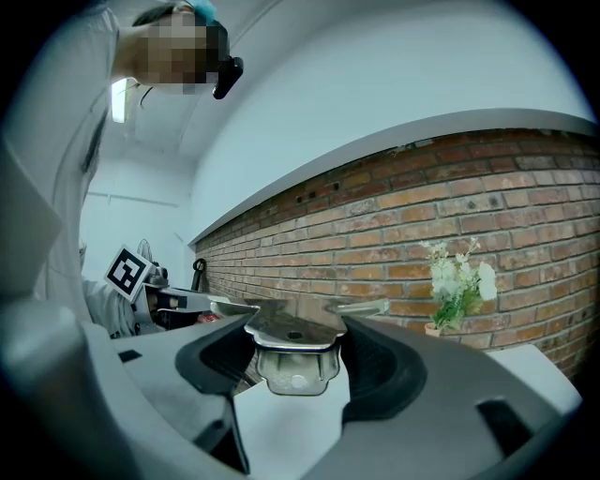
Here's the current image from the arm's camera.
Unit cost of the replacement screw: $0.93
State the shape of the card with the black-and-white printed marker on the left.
Square
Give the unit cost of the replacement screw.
$0.93
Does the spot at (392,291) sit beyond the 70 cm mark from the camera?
No
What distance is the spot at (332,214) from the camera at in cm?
55.0
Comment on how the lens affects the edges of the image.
The wide-angle lens curves straight lines and leaves the corners dark.
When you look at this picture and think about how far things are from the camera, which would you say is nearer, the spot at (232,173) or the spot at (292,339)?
spot at (292,339)
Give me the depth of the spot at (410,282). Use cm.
35.6
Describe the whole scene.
A fisheye view looks past a grey and black gripper with a metal piece in the middle, toward a brick wall with a white wall above it. White flowers with green leaves stand on the right, while a person with a pixelated face leans in at the upper left. A black-and-white square marker and some dark equipment are visible on the left.
